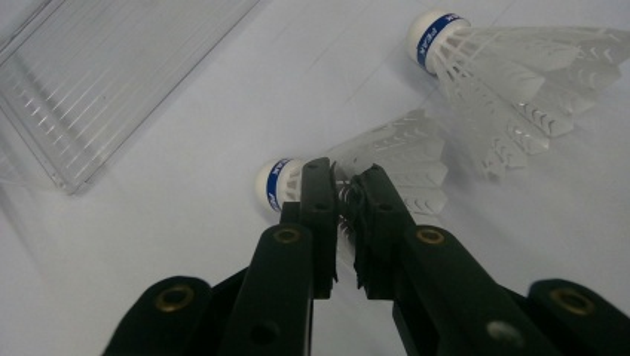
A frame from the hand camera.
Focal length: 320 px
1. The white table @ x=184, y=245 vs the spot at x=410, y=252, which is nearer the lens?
The spot at x=410, y=252, I think.
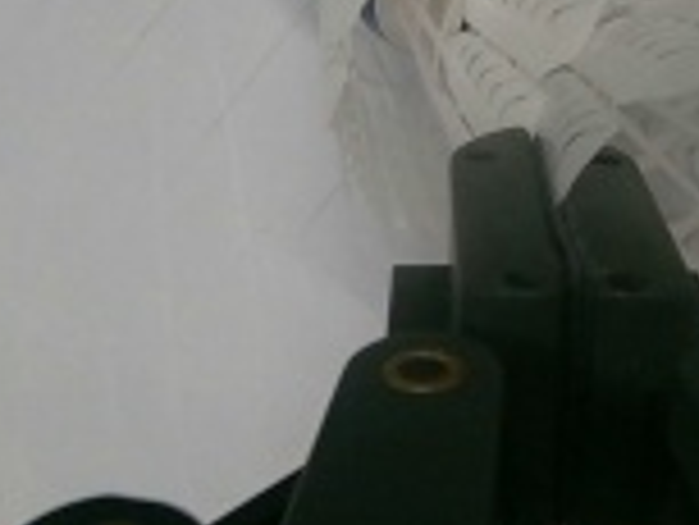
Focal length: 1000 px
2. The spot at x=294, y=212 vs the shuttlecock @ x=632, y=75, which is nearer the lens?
The shuttlecock @ x=632, y=75, I think.
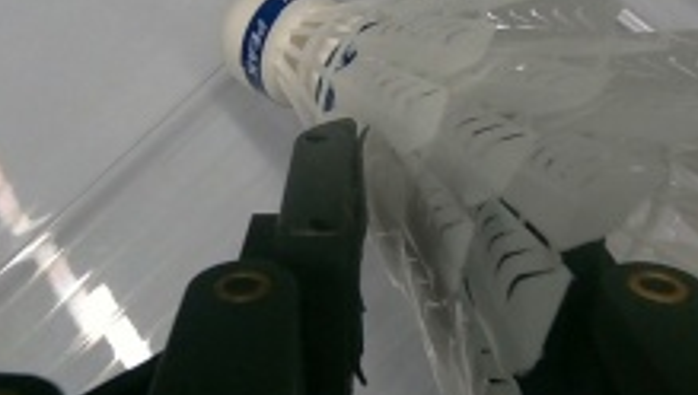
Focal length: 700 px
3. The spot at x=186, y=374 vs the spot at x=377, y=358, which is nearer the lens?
The spot at x=186, y=374, I think.
